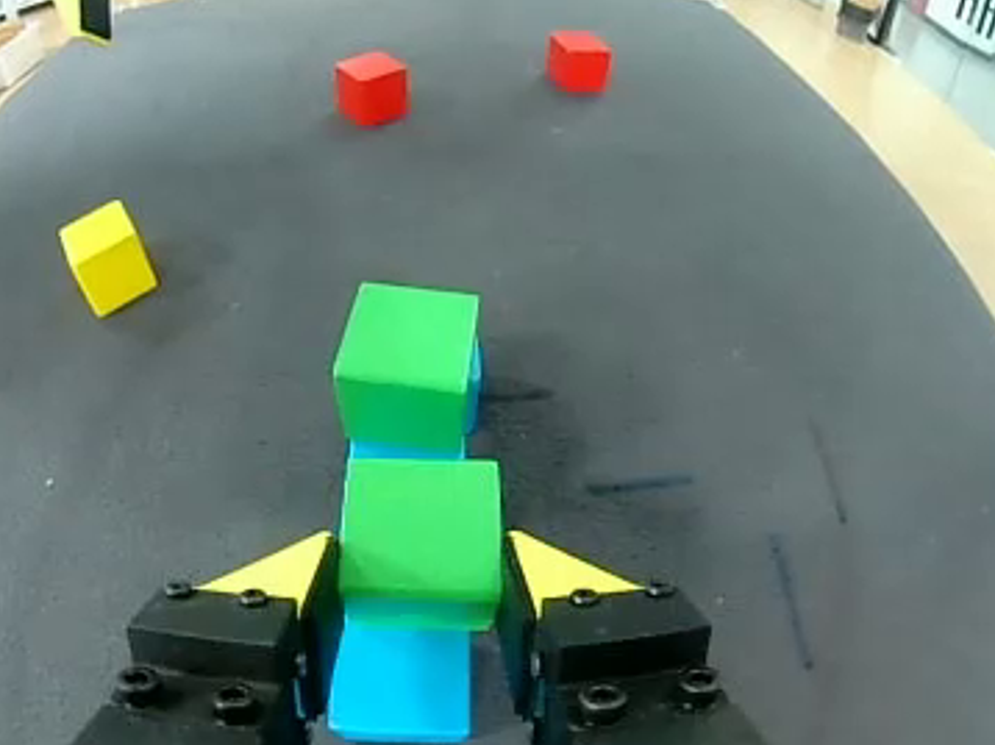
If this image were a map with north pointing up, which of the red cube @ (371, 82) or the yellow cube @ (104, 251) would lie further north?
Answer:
The red cube.
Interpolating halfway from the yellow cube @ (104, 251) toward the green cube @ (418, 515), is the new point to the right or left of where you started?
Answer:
Right.
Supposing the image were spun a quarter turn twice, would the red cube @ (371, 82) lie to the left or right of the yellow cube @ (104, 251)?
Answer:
Left.
